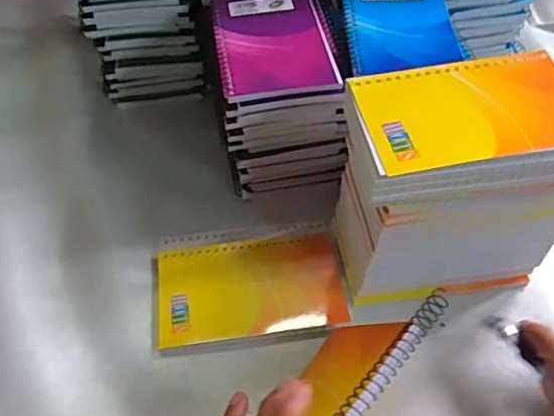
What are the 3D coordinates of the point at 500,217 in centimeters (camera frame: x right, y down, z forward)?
(14.1, 0.6, 36.0)

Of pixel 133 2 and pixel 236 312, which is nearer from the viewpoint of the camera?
pixel 236 312

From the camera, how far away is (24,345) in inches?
15.46

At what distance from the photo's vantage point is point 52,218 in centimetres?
46.5

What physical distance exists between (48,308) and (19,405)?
69 millimetres

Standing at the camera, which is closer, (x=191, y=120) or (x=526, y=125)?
(x=526, y=125)

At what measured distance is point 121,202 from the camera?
484 millimetres

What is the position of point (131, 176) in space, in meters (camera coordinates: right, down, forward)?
(-0.126, -0.027, 0.504)

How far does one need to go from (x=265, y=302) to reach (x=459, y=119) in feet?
0.597

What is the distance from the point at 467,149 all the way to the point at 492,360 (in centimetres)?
15.2

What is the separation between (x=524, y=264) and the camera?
0.409 meters

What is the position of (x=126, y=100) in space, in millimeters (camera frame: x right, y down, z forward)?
(-147, -105, 567)

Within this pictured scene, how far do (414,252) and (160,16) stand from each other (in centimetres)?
30.5

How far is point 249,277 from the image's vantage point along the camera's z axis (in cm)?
42.4

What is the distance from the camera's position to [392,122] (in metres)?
0.328

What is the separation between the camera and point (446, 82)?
0.346m

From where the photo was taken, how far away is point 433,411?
358mm

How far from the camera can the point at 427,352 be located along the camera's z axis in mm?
384

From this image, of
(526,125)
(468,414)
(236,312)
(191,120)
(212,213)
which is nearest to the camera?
(526,125)

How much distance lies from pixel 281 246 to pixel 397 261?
0.099m

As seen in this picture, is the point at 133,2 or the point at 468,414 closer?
the point at 468,414

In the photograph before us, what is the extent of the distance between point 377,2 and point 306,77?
11.0 cm

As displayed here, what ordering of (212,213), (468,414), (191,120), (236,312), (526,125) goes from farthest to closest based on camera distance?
(191,120) → (212,213) → (236,312) → (468,414) → (526,125)
